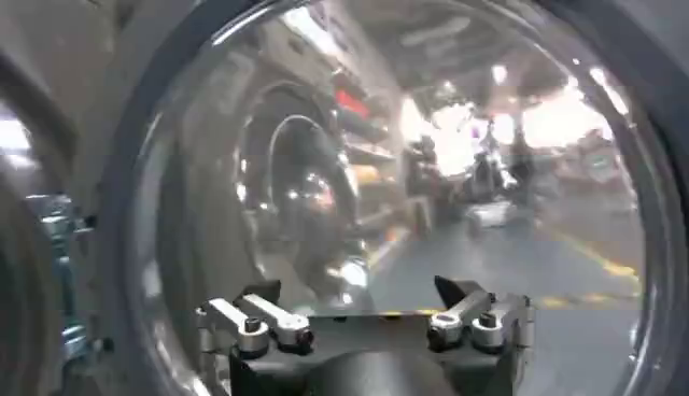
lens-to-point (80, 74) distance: 392 mm
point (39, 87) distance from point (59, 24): 105 mm
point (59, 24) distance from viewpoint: 373 mm
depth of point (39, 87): 316 mm
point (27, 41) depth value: 342 mm
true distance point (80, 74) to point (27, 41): 54 mm
